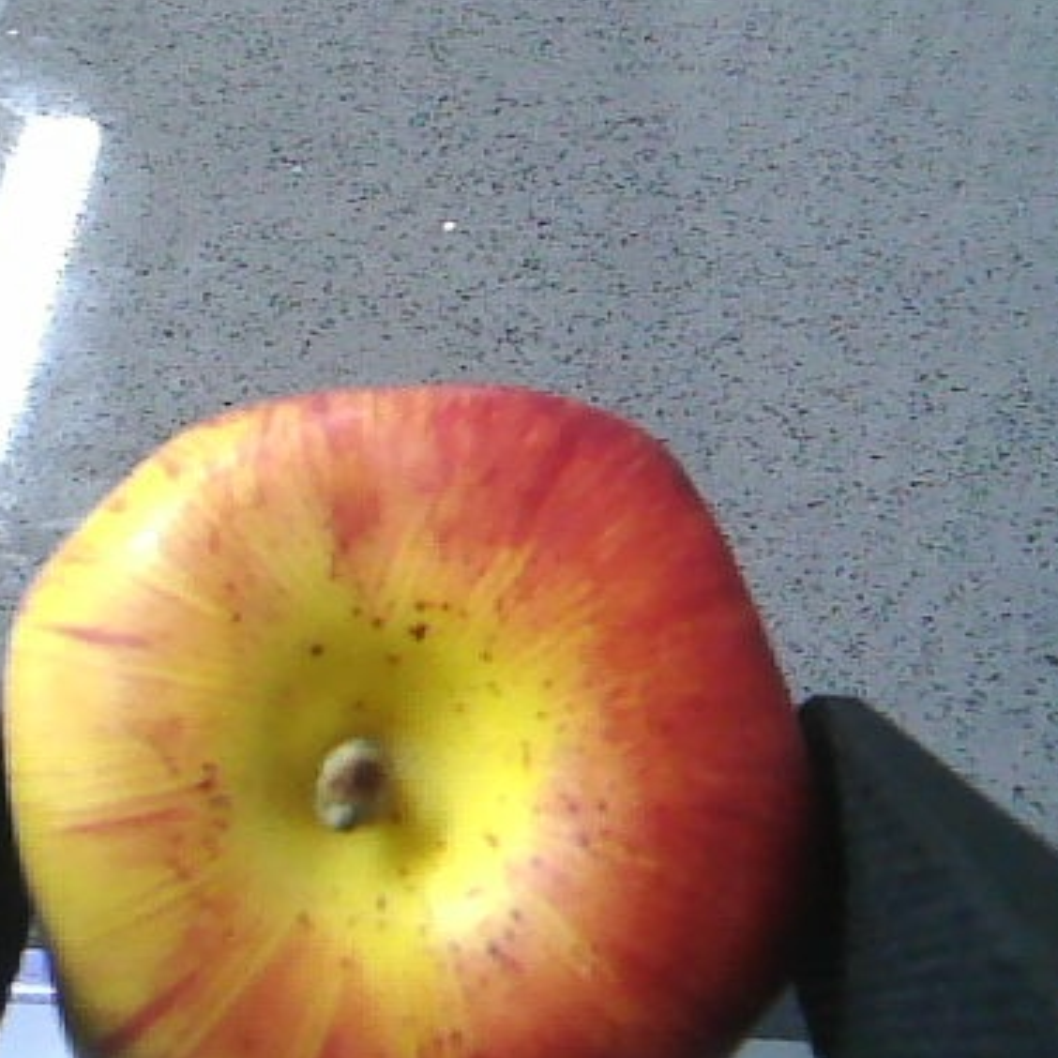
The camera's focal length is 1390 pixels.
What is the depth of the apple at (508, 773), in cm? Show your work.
Actual size: about 6.0 cm
Edges: (9, 773), (806, 773)
Apparent size = 806 - 9 = 797 px
Depth = focal length * actual size / apparent size = 1390 * 6.0 / 797 = 10.5 cm
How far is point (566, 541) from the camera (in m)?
0.105
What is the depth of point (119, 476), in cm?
39.8
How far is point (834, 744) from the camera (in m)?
0.107
